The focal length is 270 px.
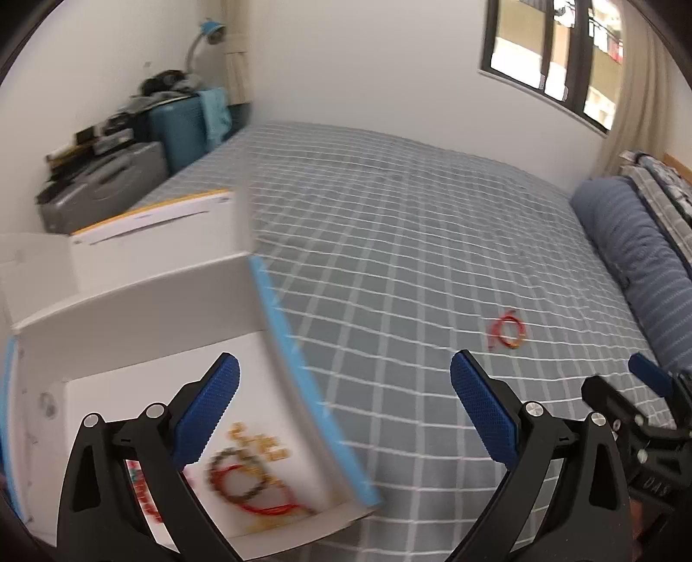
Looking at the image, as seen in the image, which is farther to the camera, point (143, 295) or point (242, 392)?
point (242, 392)

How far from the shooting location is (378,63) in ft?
2.536

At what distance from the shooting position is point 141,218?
1.139 ft

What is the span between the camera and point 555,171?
2.725ft

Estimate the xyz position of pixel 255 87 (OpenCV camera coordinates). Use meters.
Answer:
(-0.398, -0.888, 0.915)

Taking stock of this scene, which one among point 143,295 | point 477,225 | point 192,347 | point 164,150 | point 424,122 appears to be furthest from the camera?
point 424,122

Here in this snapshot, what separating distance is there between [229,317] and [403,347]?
0.689ft

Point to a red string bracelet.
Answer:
[506, 333]

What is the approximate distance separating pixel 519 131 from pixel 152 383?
133.3 centimetres

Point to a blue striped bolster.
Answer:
(640,259)

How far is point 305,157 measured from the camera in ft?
2.652

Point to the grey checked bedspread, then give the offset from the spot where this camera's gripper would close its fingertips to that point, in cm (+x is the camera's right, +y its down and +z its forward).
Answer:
[389,242], offset (8.9, -11.5, 37.1)

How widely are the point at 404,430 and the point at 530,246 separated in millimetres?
603

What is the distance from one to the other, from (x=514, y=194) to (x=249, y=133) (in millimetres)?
1047

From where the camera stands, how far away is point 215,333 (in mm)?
277

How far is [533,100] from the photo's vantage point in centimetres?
67.5

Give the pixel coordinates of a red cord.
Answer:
(242, 480)

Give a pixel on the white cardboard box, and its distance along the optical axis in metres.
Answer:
(130, 320), 0.204 metres

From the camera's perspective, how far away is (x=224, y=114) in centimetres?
83.4

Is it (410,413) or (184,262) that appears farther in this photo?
(184,262)

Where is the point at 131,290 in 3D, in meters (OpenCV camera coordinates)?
(-0.195, 0.006, 0.188)

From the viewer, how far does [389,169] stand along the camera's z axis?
30.77 inches
